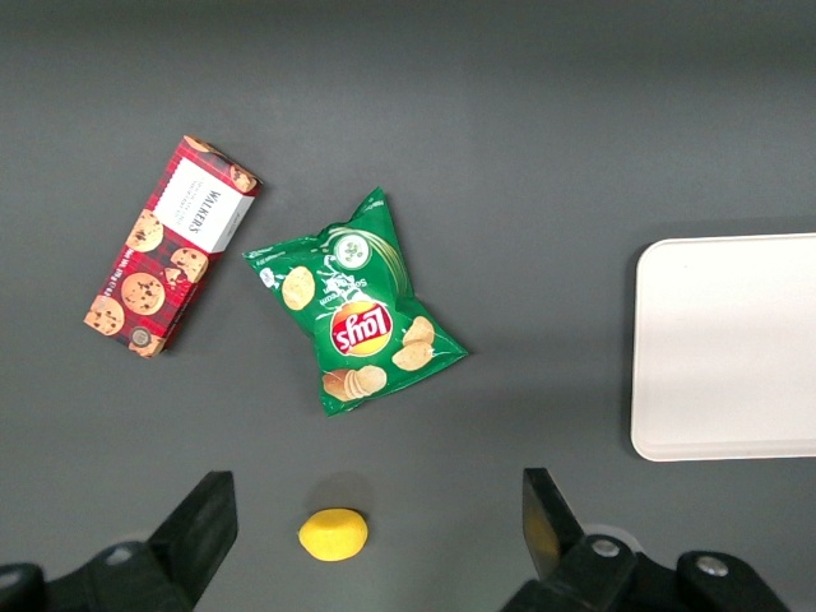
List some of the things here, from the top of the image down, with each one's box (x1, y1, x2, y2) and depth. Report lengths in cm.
- red cookie box: [84, 135, 263, 358], 48.3 cm
- green chip bag: [244, 189, 468, 416], 49.6 cm
- white tray: [631, 233, 816, 462], 54.8 cm
- yellow lemon: [298, 509, 368, 561], 55.8 cm

